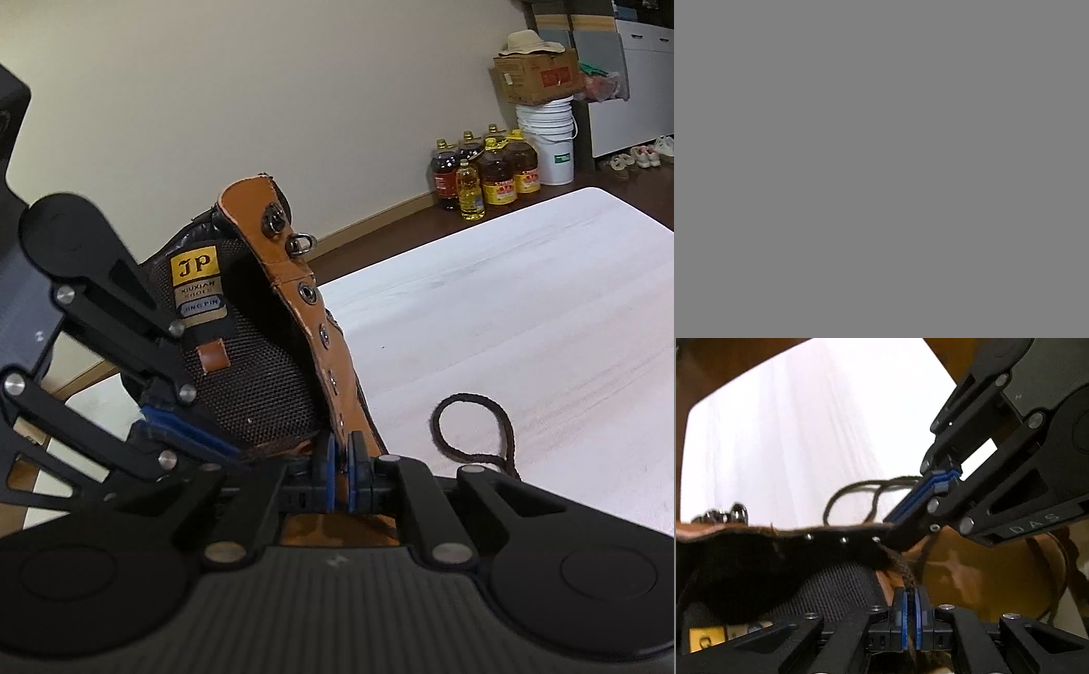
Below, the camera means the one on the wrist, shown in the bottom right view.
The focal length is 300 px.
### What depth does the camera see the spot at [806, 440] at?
31.2 cm.

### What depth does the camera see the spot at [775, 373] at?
38.0 cm.

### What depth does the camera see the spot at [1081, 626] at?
18.9 cm.

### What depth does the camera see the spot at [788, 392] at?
35.4 cm.

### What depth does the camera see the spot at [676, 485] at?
124.5 cm.

